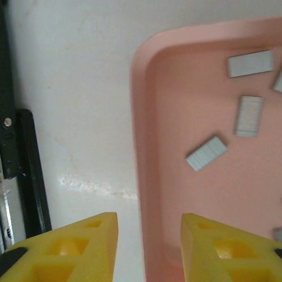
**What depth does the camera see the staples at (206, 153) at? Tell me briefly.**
The camera is 16.0 cm from the staples at (206, 153).

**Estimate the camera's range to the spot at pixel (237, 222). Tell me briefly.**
Estimated at 17.1 cm.

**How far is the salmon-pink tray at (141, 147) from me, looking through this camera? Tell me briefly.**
It's about 13.0 cm away.

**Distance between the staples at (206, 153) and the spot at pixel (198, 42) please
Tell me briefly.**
About 7.5 cm.

